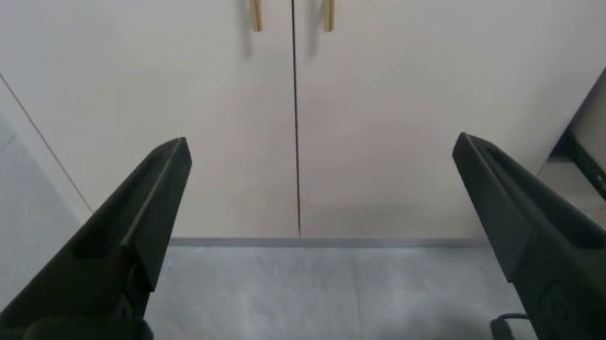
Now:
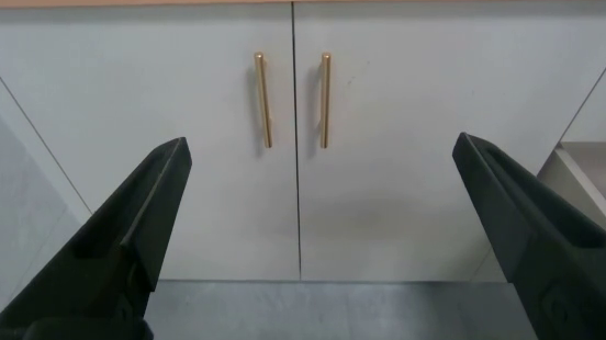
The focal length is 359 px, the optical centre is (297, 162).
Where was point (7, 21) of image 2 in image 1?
out of view
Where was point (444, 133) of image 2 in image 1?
[479, 17]
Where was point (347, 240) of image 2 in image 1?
[355, 180]
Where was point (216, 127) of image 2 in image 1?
[191, 5]
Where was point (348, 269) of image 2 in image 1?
[355, 221]
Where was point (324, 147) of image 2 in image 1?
[329, 31]
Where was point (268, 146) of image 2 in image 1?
[257, 33]
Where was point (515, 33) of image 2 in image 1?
out of view
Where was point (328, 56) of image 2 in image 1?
out of view
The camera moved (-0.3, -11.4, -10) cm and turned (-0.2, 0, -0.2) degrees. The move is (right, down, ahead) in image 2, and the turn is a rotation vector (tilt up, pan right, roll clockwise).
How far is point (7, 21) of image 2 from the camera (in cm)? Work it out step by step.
Match in image 1: out of view, so can't triangulate
Depth by eye: about 36.2 cm
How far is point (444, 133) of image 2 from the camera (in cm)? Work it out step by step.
Match in image 1: (479, 17)
Lens distortion: small
Without the rotation = (479, 17) rotated by (0.2, 0, 0.2) degrees = (480, 16)
Disparity in y = 16 - 133 = -117 px
Pixels from centre = 16 - 162 = -146 px
Depth = (focal length * move down - pixels from centre * move ahead) / disparity = (359 * (-11.4) - (-146) * (-10)) / (-117) = (-4092.6 - 1460) / (-117) = -5552.6 / (-117) = 47.5 cm
